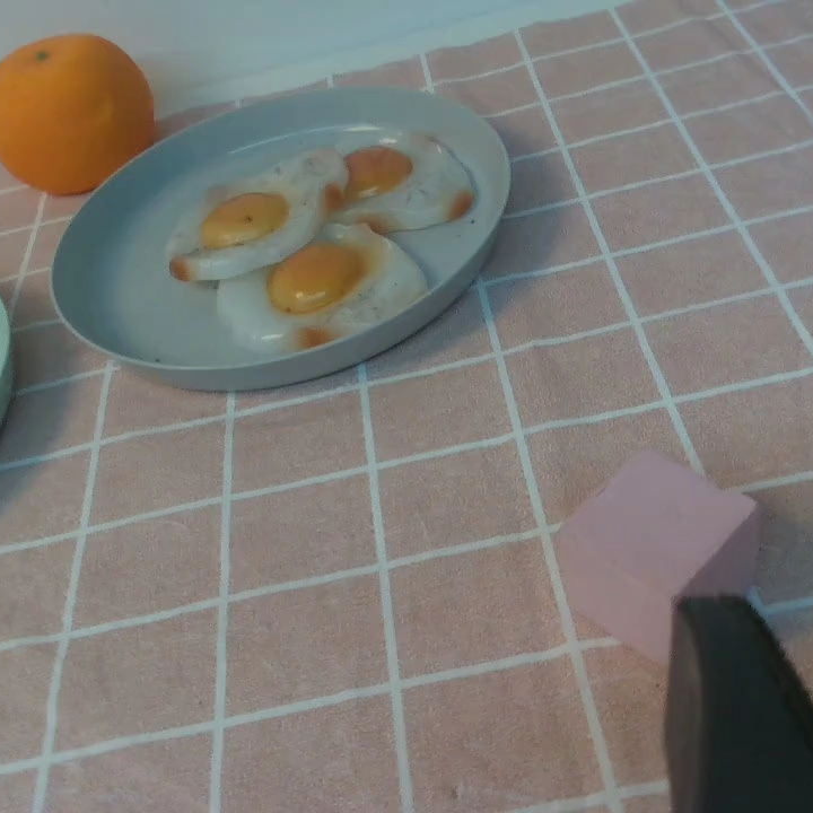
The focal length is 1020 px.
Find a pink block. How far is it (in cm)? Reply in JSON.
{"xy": [659, 543], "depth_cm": 23.9}
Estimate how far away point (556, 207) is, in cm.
40.7
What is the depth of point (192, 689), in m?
0.28
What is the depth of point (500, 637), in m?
0.27
